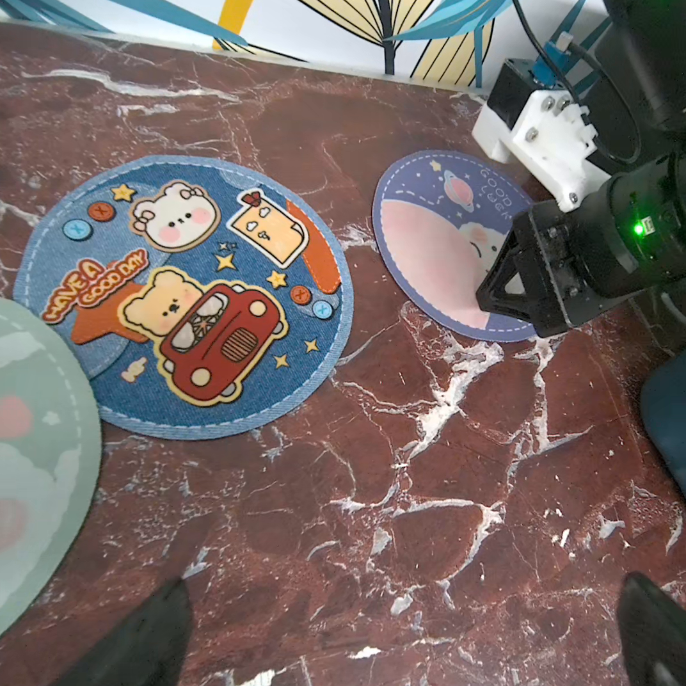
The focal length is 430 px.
- What does the red car measure lengthwise?
[A] 15.9 cm
[B] 7.5 cm
[C] 70.6 cm
[D] 33.5 cm
- B
- Report the depth value at the red car.
[A] 24.8 cm
[B] 12.1 cm
- A
- For a two-finger grasp, how wide is the red car?
[A] 6.9 cm
[B] 4.8 cm
- B
